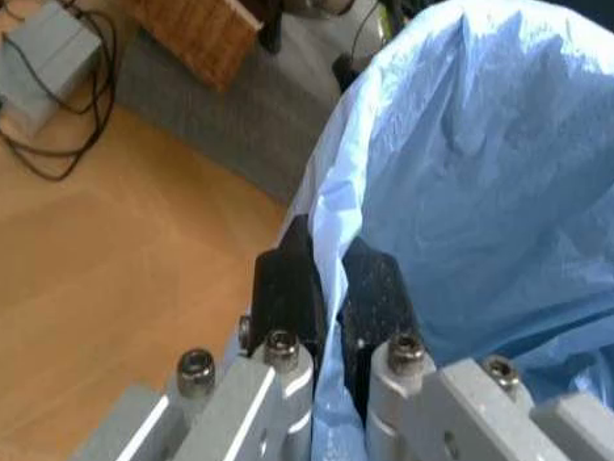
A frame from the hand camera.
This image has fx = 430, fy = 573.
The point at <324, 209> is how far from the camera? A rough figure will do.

The point at <324, 209> sits 99 mm from the camera.

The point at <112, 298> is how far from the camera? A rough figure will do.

The point at <112, 298> sits 778 mm from the camera.

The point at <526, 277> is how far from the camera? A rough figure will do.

The point at <526, 277> sits 210 mm from the camera.

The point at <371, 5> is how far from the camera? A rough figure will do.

The point at <371, 5> sits 1747 mm from the camera.

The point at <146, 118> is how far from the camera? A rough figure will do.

The point at <146, 118> sits 997 mm from the camera.

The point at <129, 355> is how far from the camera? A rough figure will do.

The point at <129, 355> sits 753 mm from the camera.

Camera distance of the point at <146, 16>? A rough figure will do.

The camera is separated from the point at <146, 16> by 915 mm.

